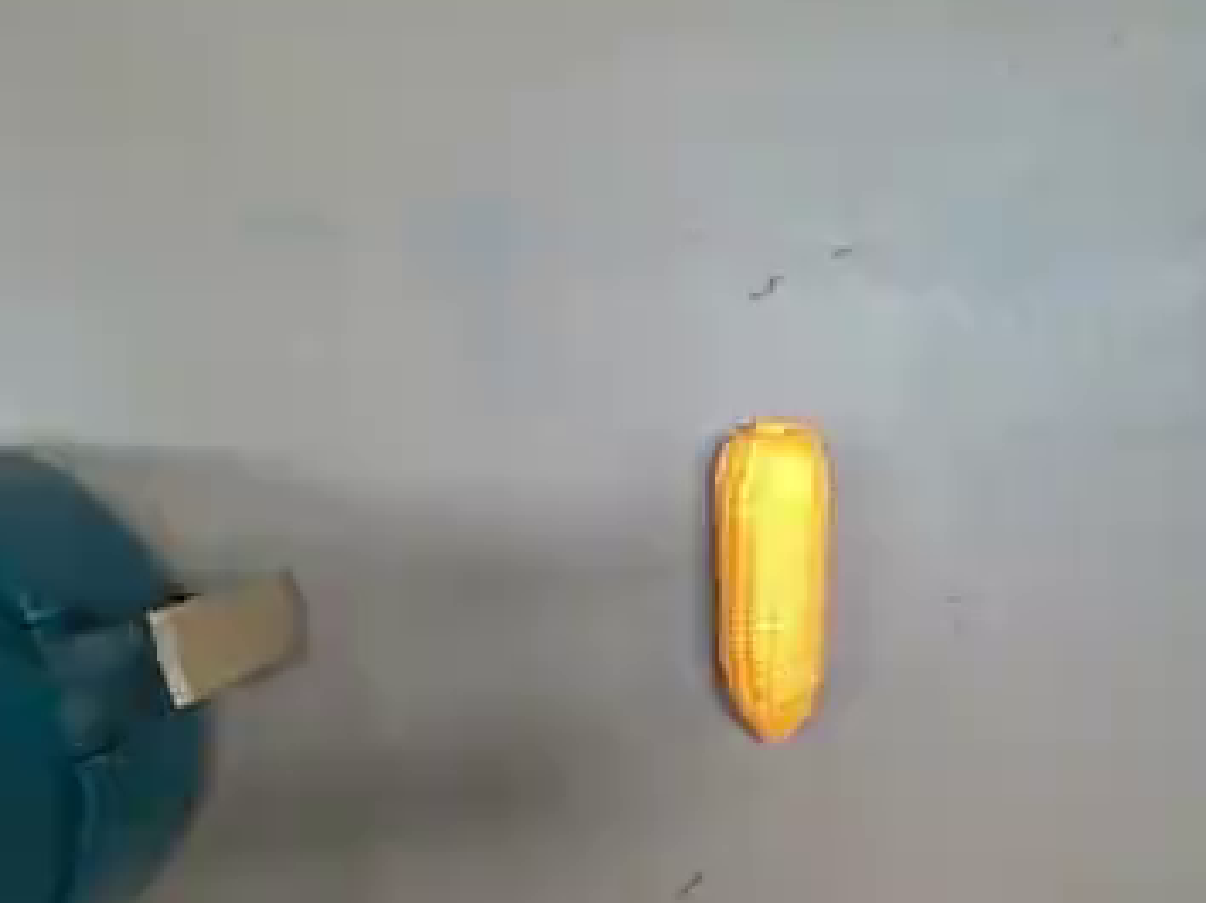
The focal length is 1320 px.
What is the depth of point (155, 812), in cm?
52.7
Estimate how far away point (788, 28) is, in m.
0.54
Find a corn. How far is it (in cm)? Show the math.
Pixel: (775, 471)
Edges: (771, 420), (771, 741)
Apparent size = 741 - 420 = 321 px
Physical size ~ 13.5 cm
Depth = focal length * physical size / apparent size = 1320 * 13.5 / 321 = 55.5 cm
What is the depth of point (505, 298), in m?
0.56
